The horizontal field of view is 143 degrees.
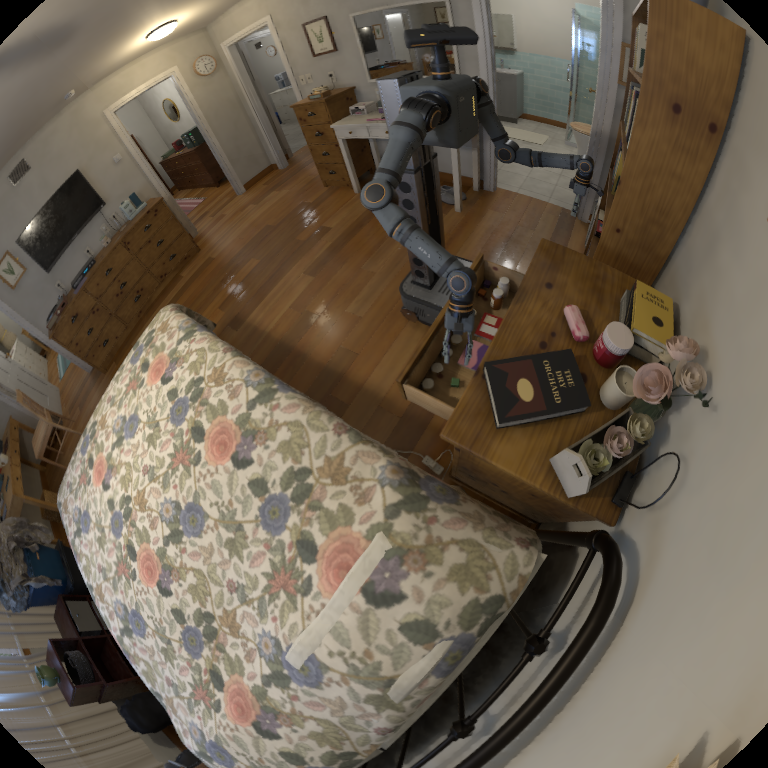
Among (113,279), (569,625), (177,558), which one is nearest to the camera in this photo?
(569,625)

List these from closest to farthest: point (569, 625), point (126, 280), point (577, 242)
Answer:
point (569, 625), point (577, 242), point (126, 280)

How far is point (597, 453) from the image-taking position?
479mm

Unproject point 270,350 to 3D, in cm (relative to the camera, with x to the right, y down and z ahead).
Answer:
(-75.1, -22.2, 194.3)

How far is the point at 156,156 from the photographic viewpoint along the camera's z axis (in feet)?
12.509

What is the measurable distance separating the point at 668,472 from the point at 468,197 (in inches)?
102.29

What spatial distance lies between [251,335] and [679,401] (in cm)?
228.6

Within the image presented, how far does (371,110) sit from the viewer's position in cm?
192.2

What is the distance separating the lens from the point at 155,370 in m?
1.174

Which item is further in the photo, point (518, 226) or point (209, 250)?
point (209, 250)

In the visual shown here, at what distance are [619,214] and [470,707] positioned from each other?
1.594 meters

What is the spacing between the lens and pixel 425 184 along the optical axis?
1.064m

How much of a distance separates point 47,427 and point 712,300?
429.6 centimetres

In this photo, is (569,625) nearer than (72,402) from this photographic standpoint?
Yes

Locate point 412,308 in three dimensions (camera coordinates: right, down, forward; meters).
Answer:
(0.156, -0.414, 1.653)

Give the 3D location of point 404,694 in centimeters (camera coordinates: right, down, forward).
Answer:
(4.3, 65.3, 41.3)

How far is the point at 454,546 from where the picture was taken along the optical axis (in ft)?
1.916

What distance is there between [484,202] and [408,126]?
1986 mm

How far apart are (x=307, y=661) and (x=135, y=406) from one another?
1.283 meters

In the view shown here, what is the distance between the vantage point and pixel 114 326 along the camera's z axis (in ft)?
7.567

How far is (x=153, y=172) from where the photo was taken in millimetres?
2153

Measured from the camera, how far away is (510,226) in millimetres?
2037
